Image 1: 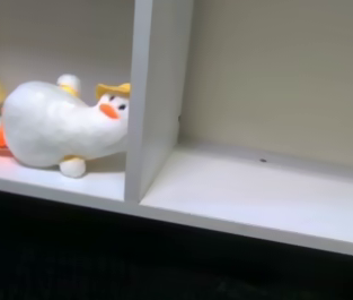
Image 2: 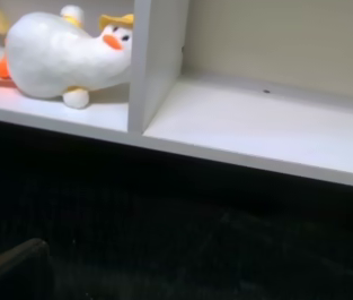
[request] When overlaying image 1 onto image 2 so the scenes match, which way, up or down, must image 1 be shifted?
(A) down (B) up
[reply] B
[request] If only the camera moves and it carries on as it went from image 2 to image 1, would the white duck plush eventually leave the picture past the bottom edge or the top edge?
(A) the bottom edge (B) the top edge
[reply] A
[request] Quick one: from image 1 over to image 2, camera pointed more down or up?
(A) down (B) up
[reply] A
